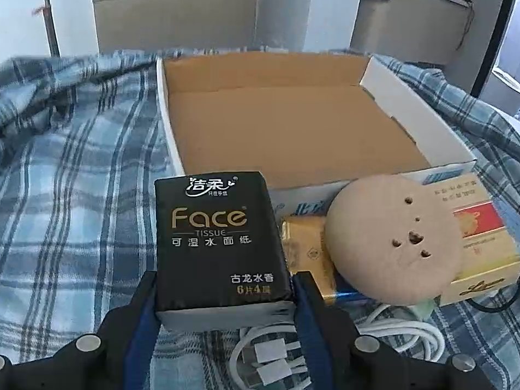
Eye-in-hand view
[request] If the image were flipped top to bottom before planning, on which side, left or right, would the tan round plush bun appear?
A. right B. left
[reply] A.
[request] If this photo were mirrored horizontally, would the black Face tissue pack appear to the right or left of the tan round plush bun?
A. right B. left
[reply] A.
